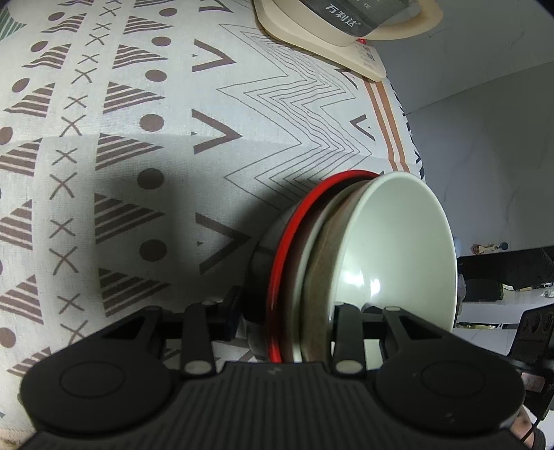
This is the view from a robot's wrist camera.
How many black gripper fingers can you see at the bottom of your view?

Two

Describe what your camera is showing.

A black gripper is positioned around a stack of round, bowl-like items with a pale inside and a red edge, on a table covered with a white cloth printed with grey geometric patterns, with part of an appliance at the top.

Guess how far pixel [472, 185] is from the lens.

68.7 cm

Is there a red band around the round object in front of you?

Yes

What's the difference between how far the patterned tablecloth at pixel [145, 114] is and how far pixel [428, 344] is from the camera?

9.1 cm

